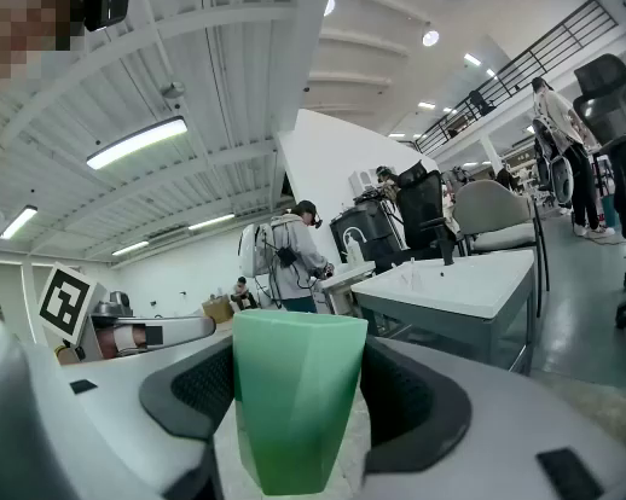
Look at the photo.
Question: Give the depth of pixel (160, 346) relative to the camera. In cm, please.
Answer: 13.2

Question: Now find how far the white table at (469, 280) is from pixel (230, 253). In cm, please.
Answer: 489.3

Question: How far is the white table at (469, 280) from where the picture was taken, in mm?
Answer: 484

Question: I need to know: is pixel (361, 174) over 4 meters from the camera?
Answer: No.

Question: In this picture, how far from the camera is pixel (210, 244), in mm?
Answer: 4469

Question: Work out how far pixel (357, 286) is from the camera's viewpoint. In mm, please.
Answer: 914

